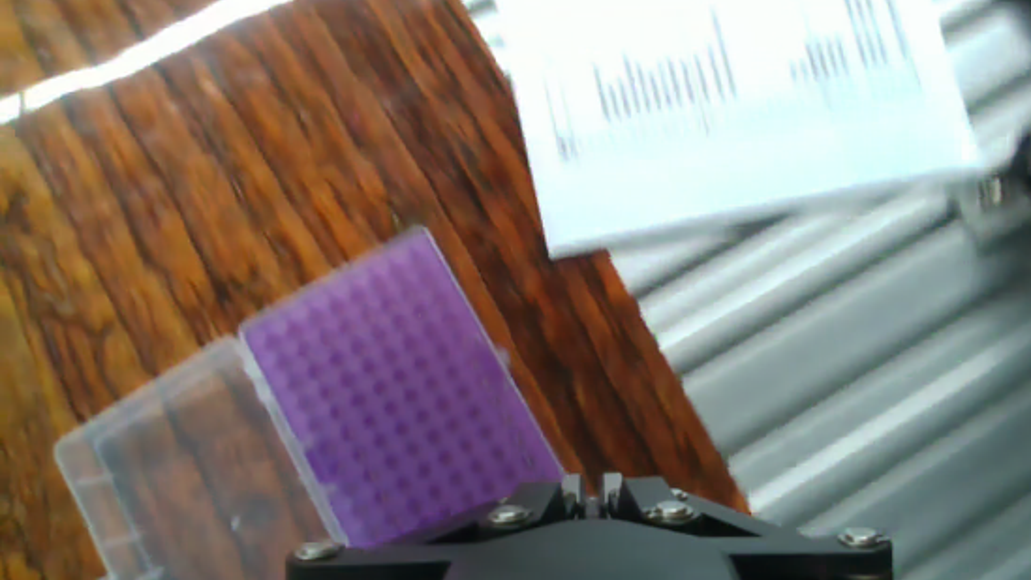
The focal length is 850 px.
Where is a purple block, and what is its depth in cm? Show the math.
Location: (402, 406)
Endpoints: (304, 451), (495, 350)
Size in the image = √((495 - 304)² + (451 - 350)²) = 216 px
True size ≈ 8.1 cm
Distance from the camera = focal length × true size / size in the image = 850 × 8.1 / 216 = 31.9 cm
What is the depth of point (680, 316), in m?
0.392
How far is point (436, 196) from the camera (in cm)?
39.5
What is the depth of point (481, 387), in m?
0.333
